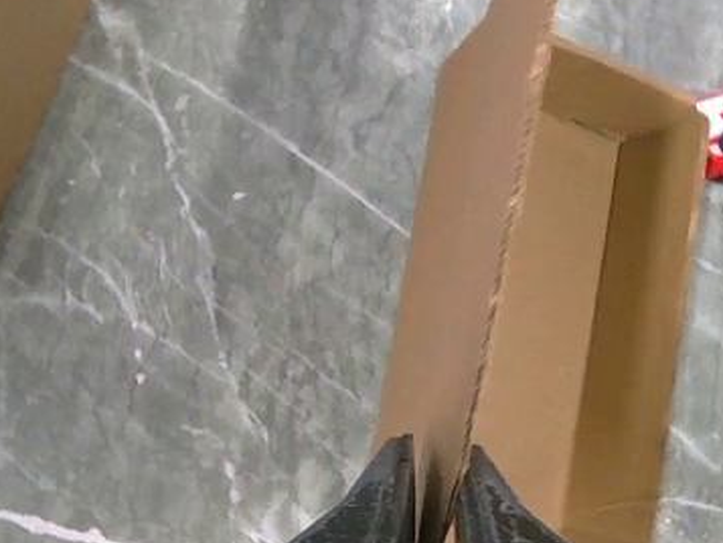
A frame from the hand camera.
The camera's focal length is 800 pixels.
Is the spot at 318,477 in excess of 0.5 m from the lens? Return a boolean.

false

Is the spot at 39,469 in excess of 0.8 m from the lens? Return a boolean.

false

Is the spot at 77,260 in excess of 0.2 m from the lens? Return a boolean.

true

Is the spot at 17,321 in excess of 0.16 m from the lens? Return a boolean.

true

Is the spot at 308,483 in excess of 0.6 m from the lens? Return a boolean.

false

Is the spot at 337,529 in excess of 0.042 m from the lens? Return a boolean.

true

